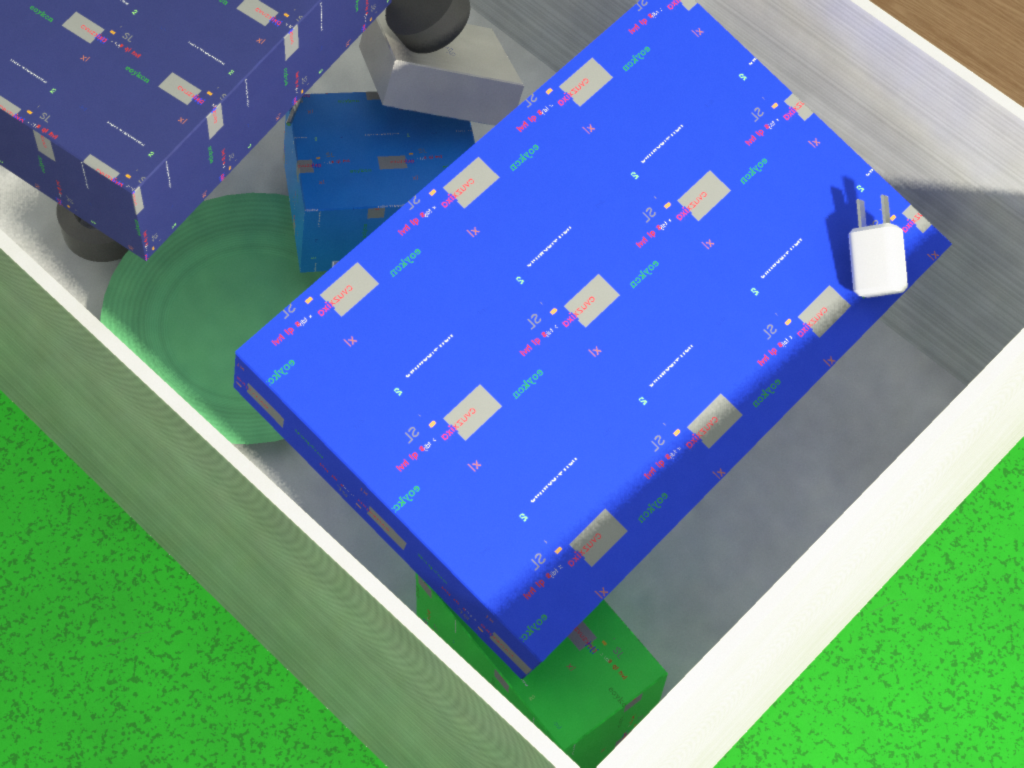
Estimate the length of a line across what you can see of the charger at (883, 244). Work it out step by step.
True size ≈ 2.5 cm
Edges: (850, 248), (903, 243)
Apparent size = sqrt((903 - 850)^2 + (248 - 243)^2) = 53 px
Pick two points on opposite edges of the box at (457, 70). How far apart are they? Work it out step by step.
True size ≈ 9.8 cm
Edges: (362, 53), (521, 82)
Apparent size = sqrt((521 - 362)^2 + (82 - 53)^2) = 162 px
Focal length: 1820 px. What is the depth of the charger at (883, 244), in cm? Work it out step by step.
Depth = focal length * true size / apparent size = 1820 * 2.5 / 53 = 85.8 cm
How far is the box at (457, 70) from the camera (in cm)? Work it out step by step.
Depth = focal length * true size / apparent size = 1820 * 9.8 / 162 = 110.1 cm
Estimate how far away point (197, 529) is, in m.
0.900
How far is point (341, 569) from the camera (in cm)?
75.3
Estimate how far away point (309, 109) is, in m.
1.052
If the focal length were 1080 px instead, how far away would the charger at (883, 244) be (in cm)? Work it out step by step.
Depth = focal length * true size / apparent size = 1080 * 2.5 / 53 = 50.9 cm
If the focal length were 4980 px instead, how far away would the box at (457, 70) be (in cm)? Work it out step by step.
Depth = focal length * true size / apparent size = 4980 * 9.8 / 162 = 301.3 cm
